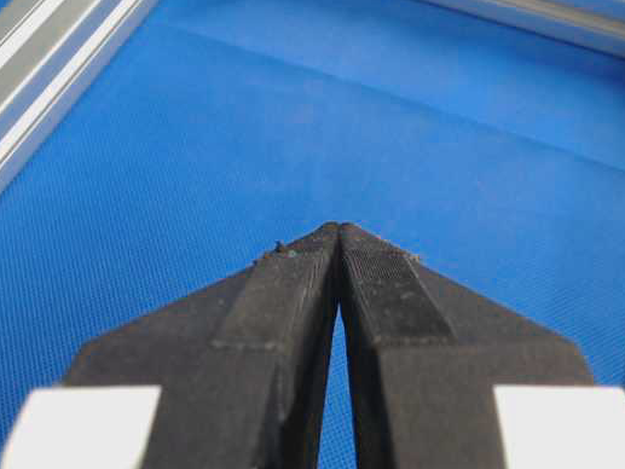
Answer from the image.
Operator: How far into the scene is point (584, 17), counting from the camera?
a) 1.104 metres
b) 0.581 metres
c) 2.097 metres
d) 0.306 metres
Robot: d
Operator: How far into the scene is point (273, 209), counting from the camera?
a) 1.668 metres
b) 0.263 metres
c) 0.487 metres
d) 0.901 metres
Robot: b
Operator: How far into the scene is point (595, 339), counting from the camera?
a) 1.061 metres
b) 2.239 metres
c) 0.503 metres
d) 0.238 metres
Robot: d
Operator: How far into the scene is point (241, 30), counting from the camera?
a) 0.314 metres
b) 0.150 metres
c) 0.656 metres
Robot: a
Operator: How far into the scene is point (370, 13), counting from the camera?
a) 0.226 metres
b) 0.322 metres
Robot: b
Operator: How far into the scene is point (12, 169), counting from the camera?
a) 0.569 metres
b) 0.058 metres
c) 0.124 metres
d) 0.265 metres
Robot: d
